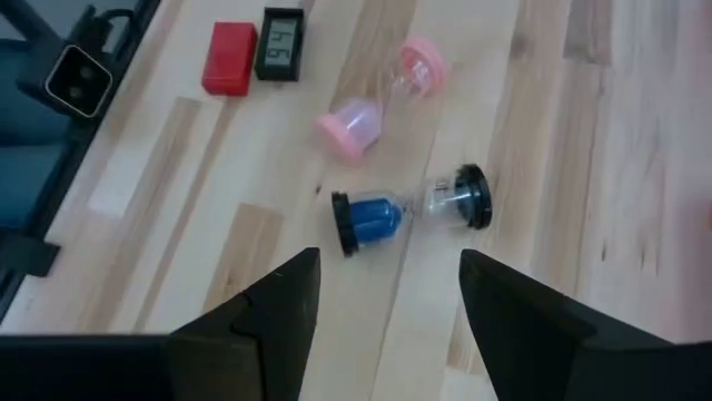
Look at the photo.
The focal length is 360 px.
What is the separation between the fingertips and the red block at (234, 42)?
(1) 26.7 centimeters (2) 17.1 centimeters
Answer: 1
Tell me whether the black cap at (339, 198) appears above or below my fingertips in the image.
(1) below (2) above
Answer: 2
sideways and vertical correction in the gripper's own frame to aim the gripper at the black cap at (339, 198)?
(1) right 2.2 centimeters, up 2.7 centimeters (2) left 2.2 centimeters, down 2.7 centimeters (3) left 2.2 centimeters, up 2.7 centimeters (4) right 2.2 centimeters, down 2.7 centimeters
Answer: 2
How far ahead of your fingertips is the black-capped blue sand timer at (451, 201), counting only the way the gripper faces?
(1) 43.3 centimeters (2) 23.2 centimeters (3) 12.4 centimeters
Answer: 3
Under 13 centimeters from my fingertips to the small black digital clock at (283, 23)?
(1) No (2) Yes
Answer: 1
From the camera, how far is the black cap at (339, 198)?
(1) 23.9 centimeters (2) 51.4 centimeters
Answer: 1
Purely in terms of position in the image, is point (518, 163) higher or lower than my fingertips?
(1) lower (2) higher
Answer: 2
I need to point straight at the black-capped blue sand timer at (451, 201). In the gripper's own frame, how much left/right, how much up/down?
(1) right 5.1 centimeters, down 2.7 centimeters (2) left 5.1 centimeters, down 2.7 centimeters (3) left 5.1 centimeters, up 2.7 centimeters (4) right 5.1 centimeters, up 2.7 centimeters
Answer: 1
